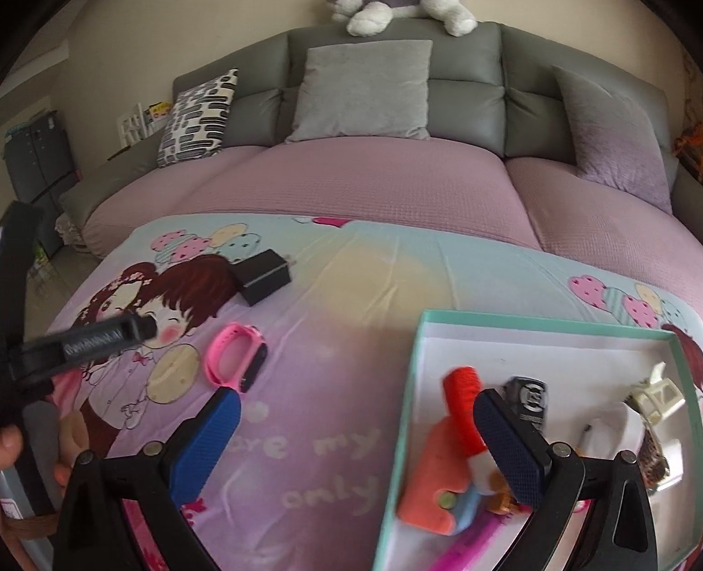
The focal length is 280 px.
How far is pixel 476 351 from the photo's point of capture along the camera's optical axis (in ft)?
0.64

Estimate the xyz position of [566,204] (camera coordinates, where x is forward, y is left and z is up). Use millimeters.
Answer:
(394, -398, 162)

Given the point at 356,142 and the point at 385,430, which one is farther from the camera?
the point at 356,142

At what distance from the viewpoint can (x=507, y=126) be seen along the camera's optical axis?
671mm

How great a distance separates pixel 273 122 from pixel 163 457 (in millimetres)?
1111

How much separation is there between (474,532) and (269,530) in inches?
4.85

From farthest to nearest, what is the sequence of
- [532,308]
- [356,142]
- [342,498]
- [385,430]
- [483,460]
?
[356,142], [532,308], [385,430], [342,498], [483,460]

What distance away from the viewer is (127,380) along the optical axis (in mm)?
205

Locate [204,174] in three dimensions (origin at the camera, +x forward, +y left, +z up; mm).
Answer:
(727, 447, 350)

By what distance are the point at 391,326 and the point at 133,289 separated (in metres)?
0.34

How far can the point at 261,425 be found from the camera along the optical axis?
0.17 m

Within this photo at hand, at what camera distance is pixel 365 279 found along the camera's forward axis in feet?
0.89

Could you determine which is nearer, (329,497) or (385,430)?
(329,497)

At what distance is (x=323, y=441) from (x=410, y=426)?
0.192 ft

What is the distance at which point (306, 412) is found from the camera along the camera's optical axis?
0.18 m

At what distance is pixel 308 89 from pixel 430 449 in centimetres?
90.2

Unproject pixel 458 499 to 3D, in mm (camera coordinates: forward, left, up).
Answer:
(110, -58, -114)

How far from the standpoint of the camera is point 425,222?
374 millimetres

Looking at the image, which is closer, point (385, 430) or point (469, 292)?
point (385, 430)

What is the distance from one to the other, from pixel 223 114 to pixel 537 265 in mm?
1118

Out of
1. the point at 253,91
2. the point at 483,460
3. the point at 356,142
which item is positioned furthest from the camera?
the point at 253,91

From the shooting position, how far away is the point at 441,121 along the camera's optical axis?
69.0cm

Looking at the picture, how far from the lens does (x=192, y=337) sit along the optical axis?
23.7 cm
